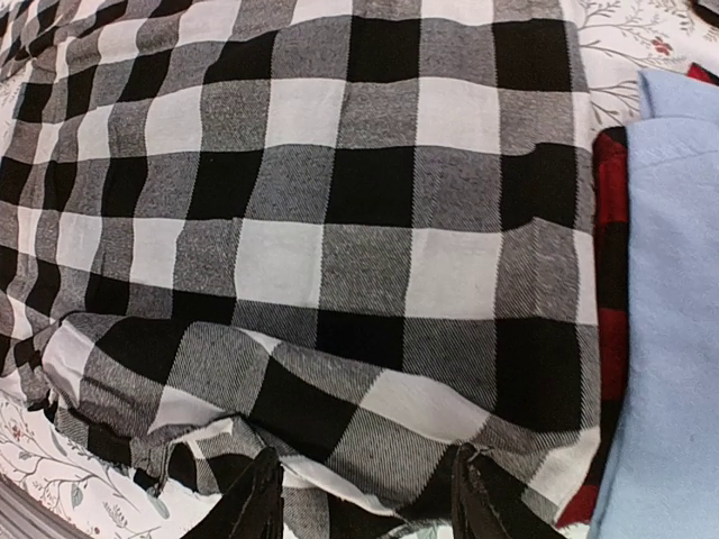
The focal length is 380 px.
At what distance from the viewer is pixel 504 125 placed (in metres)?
0.168

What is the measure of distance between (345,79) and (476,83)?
0.222 feet

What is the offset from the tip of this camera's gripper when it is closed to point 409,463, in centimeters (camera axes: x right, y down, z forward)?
(1.7, 2.4, 4.3)

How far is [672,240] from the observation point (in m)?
0.114

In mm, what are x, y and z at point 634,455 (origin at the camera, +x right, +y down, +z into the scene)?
(102, 70, 106)

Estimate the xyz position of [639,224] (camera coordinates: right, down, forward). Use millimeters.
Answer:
(111, -17, 125)

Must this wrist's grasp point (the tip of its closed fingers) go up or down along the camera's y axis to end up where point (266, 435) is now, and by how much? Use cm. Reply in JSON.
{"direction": "down", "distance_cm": 1.9}

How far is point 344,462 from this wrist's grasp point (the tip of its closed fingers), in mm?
55

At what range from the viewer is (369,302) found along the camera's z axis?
165 mm

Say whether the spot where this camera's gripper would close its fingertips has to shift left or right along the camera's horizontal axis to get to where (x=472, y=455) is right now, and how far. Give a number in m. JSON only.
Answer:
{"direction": "right", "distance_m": 0.025}

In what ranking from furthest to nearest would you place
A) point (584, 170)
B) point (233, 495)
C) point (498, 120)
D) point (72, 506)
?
point (72, 506) > point (498, 120) > point (584, 170) > point (233, 495)

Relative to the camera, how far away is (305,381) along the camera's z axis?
0.140 meters

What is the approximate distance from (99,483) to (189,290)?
0.181m

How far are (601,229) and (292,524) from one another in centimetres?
19.5

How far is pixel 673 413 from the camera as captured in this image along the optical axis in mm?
103

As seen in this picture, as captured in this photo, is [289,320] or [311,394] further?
[289,320]

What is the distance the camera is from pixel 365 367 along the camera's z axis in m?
0.136

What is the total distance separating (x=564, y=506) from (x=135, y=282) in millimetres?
240

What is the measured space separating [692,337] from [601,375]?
4.1 centimetres

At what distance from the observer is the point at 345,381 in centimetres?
13.5

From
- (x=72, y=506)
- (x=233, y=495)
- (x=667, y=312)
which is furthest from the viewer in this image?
(x=72, y=506)

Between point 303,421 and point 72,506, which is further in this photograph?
point 72,506

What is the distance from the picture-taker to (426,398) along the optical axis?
0.438 ft

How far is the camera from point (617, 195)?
138 millimetres

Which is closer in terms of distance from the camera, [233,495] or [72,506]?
[233,495]

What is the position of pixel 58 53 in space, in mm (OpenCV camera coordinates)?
(-269, -190, 228)
